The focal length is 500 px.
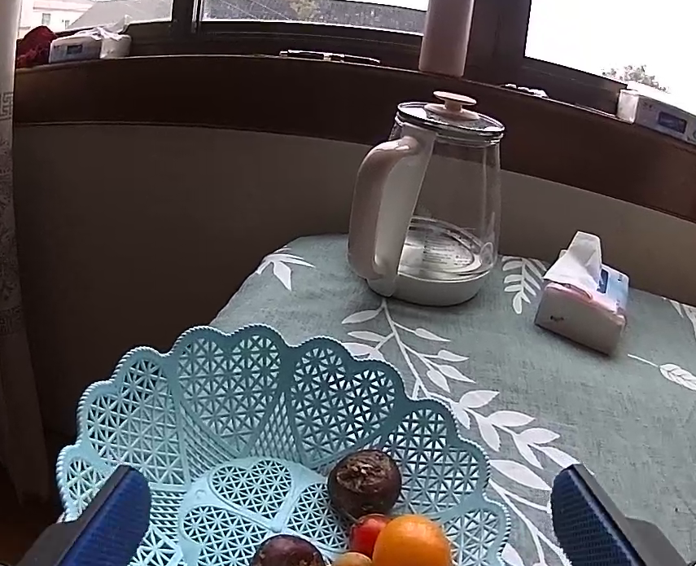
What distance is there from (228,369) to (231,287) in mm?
531

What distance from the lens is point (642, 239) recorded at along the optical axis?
0.656 meters

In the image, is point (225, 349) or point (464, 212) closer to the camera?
point (225, 349)

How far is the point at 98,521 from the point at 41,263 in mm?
959

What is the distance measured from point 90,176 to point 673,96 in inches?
40.51

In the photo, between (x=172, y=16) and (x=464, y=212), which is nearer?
(x=464, y=212)

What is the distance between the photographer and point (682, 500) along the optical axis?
0.283 metres

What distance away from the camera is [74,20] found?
2.612ft

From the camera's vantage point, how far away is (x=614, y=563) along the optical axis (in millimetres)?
74

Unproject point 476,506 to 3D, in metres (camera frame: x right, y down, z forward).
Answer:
(0.068, 0.115, 0.236)

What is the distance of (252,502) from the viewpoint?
0.811 feet

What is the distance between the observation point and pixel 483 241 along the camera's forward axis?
0.510m

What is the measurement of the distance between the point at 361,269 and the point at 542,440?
225 mm

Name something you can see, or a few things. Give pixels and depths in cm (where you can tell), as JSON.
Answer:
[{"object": "small red fruit", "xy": [369, 534]}, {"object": "pale blue lattice basket", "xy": [221, 400], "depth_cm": 28.3}, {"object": "glass kettle", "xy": [437, 204]}, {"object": "soft tissue pack", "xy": [583, 294], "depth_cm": 45.9}]

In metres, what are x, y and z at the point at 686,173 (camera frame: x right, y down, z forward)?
(0.498, -0.174, 0.608)

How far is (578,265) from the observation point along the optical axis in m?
0.520

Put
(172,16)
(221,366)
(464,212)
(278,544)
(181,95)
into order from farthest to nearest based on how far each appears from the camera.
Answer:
(172,16) → (181,95) → (464,212) → (221,366) → (278,544)

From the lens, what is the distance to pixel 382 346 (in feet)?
1.350
